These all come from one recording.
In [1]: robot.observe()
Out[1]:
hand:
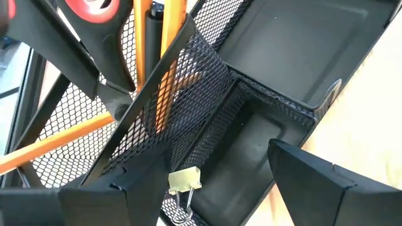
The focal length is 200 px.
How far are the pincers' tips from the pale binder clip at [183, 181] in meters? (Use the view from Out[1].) roughly 0.027 metres
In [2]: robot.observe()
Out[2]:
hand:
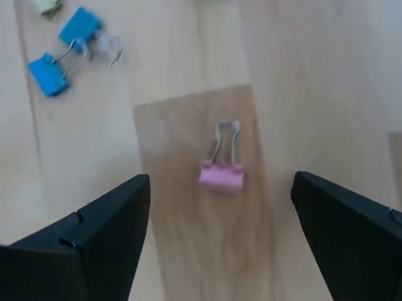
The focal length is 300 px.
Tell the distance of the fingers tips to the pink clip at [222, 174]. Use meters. roughly 0.006 metres
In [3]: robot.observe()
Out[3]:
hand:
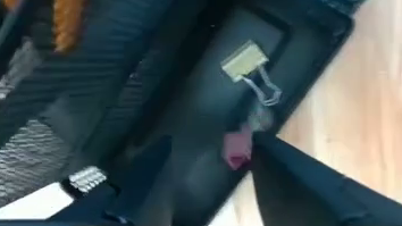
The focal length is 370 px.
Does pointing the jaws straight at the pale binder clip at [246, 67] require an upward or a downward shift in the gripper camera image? up
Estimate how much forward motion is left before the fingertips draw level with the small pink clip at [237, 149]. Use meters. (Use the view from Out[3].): roughly 0.032 metres
